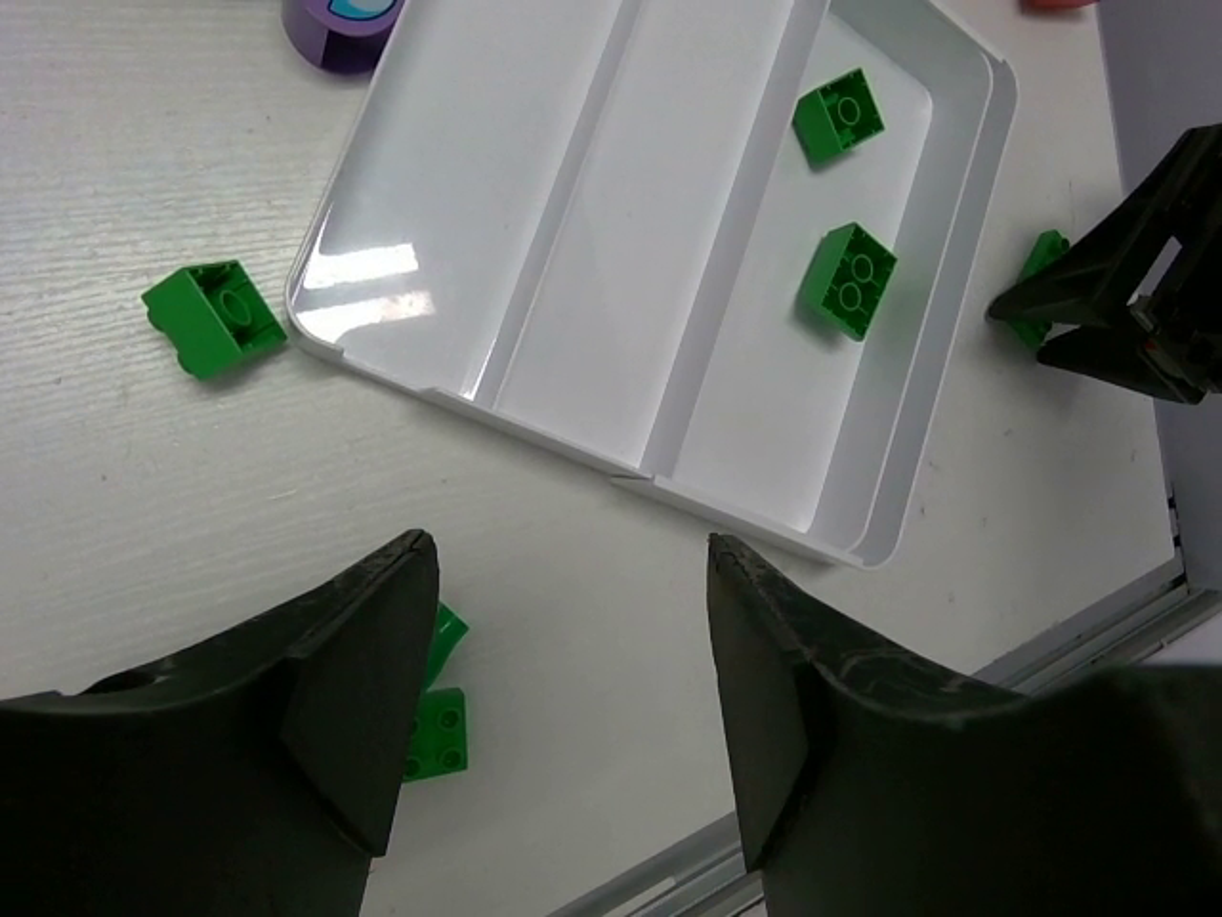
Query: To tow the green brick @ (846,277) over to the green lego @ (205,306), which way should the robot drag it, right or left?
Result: Left
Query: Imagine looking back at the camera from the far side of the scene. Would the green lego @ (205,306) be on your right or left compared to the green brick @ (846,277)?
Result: Right
